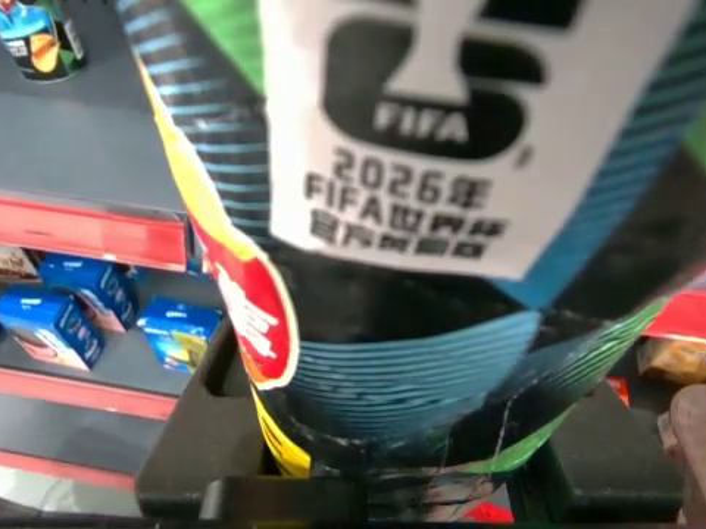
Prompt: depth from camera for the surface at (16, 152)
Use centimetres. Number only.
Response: 42.5

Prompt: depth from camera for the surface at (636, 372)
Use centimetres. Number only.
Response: 70.3

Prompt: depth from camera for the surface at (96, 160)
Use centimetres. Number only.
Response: 42.2

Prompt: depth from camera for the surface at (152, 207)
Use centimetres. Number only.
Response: 39.4

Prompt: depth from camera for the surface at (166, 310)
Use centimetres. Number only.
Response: 66.0

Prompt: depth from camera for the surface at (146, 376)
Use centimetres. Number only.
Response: 69.3

